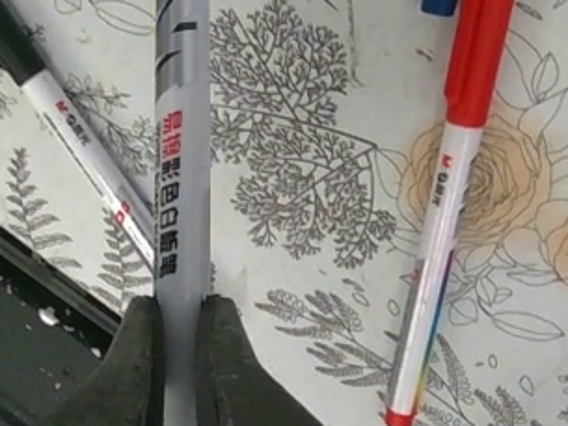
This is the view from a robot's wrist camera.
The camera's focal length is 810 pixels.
nearer the camera, the spot at pixel (423, 393) or the spot at pixel (464, 25): The spot at pixel (464, 25)
direct distance the spot at pixel (41, 302)–the spot at pixel (423, 393): 131 mm
measured depth of the spot at pixel (41, 302): 270 mm
the spot at pixel (71, 92) camera depth: 244 mm
